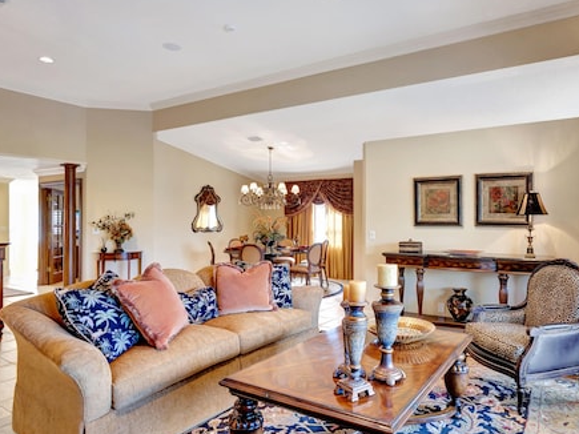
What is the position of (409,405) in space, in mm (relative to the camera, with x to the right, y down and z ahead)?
(512, 800, 1638)

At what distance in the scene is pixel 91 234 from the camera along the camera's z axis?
6686 mm

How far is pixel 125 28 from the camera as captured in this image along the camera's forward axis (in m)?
4.06

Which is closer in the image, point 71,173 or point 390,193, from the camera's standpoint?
point 390,193

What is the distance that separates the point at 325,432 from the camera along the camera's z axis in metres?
2.44

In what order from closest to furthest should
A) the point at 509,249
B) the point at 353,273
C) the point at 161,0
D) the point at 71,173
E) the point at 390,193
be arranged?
the point at 161,0, the point at 509,249, the point at 390,193, the point at 71,173, the point at 353,273

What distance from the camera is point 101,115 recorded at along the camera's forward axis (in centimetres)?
673

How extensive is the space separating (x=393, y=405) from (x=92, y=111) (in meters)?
6.64

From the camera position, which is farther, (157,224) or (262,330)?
(157,224)

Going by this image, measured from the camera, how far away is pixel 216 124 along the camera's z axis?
6.14m

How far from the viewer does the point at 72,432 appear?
2.09 meters

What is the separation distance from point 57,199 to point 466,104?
25.6 feet

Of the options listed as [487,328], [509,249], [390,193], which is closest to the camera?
[487,328]

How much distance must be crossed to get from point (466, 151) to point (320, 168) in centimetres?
378

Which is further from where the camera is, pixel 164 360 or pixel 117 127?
pixel 117 127

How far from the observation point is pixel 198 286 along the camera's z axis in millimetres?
3545

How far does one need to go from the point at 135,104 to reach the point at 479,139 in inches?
206

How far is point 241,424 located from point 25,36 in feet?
14.7

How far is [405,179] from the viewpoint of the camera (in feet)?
17.8

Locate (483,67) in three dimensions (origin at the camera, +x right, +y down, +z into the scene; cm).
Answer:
(181, -139, 354)

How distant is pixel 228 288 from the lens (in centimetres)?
349

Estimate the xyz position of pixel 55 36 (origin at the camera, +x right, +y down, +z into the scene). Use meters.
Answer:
(-2.35, -1.83, 4.37)

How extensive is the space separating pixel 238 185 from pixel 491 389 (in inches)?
275
